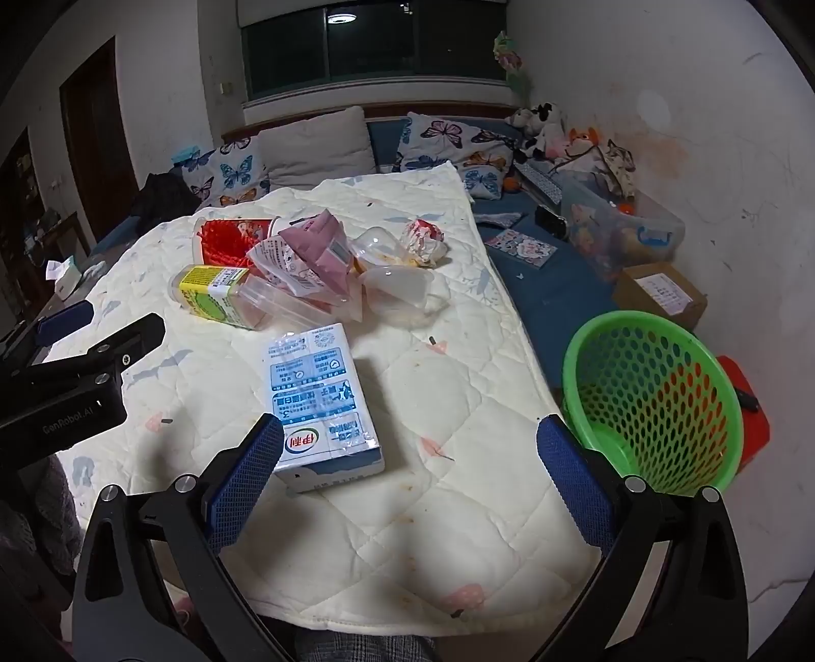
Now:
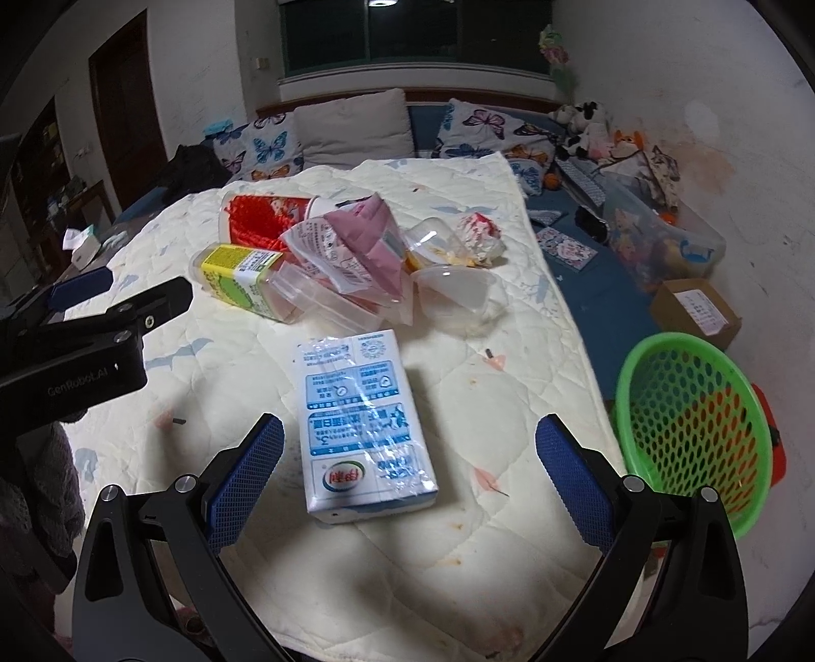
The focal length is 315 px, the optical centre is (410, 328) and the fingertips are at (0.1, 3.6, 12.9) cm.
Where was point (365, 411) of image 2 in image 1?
[318, 388]
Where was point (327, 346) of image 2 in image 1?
[287, 340]
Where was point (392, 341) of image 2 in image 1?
[340, 332]
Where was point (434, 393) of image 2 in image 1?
[384, 377]
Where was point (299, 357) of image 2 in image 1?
[265, 353]
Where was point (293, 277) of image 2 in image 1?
[258, 287]
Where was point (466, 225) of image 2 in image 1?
[410, 231]
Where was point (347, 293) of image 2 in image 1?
[302, 296]
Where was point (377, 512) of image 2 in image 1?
[334, 474]
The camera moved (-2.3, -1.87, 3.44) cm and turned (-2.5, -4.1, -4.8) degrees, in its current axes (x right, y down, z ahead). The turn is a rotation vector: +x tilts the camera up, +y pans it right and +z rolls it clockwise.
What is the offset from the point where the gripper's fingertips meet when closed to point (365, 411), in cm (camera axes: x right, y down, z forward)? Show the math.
In image 1: (318, 388)
Lens distortion: small
With the camera's turn undone = (318, 388) rotated by (2.5, 4.1, 4.8) degrees = (339, 366)
Disparity in y = 366 - 411 = -45 px
Pixels from centre = 366 - 328 = 38 px
Depth = (focal length * move down - pixels from centre * move ahead) / disparity = (315 * (-1.87) - 38 * 3.44) / (-45) = (-589.05 - 130.72) / (-45) = -719.77 / (-45) = 16.0 cm
Right of the camera = (x - centre x) * depth / focal length = (365 - 410) * 16.0 / 315 = -2.3 cm
Down from the camera = (y - centre y) * depth / focal length = (411 - 328) * 16.0 / 315 = 4.2 cm
From the fingertips = (right, down, depth) - fingertips = (-2.3, 4.2, 16.0) - (0.1, 3.6, 12.9) = (-2.4, 0.6, 3.1) cm
Between the fingers? no
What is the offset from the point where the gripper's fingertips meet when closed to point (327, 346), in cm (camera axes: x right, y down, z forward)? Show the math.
In image 1: (287, 340)
Lens distortion: small
With the camera's turn undone = (287, 340) rotated by (2.5, 4.1, 4.8) degrees = (312, 317)
Disparity in y = 317 - 346 = -29 px
Pixels from centre = 317 - 328 = -11 px
Depth = (focal length * move down - pixels from centre * move ahead) / disparity = (315 * (-1.87) - (-11) * 3.44) / (-29) = (-589.05 - (-37.84)) / (-29) = -551.21 / (-29) = 19.0 cm
Right of the camera = (x - centre x) * depth / focal length = (327 - 410) * 19.0 / 315 = -5.0 cm
Down from the camera = (y - centre y) * depth / focal length = (346 - 328) * 19.0 / 315 = 1.1 cm
From the fingertips = (right, down, depth) - fingertips = (-5.0, 1.1, 19.0) - (0.1, 3.6, 12.9) = (-5.1, -2.5, 6.1) cm
Between the fingers? no
